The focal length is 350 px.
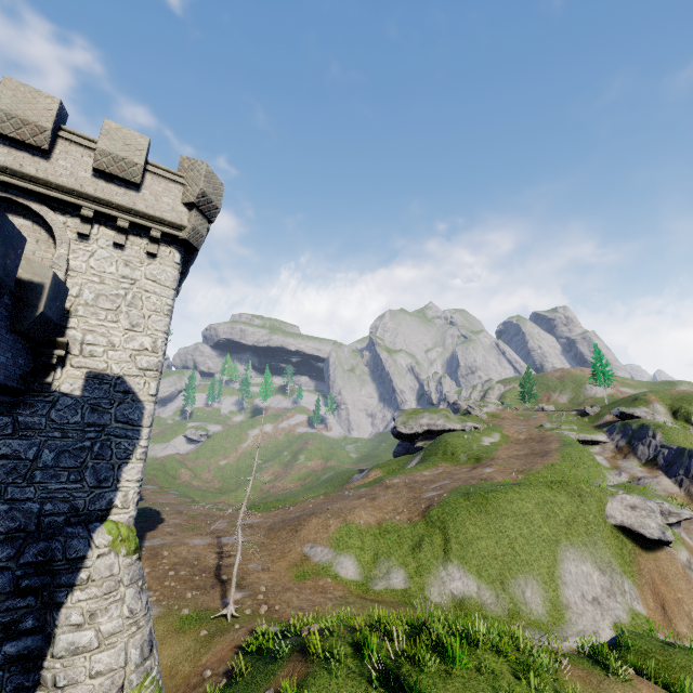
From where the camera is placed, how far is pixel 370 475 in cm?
4469

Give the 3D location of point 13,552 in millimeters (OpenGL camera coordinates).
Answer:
(-8701, -5390, -9055)

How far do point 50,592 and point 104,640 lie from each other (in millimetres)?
1879

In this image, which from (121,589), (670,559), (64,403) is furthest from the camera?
(670,559)

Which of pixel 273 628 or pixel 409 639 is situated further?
pixel 273 628

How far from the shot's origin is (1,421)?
31.4ft

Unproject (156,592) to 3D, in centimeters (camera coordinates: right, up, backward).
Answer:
(-889, -1153, -1622)

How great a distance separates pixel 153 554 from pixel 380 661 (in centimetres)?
1710

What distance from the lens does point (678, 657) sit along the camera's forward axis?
11.5 meters

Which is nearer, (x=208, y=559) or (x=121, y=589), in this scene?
(x=121, y=589)

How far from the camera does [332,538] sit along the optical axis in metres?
23.2

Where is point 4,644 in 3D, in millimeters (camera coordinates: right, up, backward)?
(-8273, -7224, -8391)

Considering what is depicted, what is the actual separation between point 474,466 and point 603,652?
77.2 ft

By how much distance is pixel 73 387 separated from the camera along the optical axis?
416 inches

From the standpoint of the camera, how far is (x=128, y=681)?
889 cm

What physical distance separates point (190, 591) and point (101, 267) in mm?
15557

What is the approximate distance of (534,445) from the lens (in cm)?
3916

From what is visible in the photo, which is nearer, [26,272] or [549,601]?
[26,272]

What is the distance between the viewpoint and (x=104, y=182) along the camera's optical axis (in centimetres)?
1170

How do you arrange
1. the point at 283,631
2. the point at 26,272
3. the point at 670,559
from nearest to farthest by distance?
the point at 26,272 < the point at 283,631 < the point at 670,559

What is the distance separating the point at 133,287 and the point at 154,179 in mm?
4111

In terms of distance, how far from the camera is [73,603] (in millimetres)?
8945

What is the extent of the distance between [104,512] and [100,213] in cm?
958
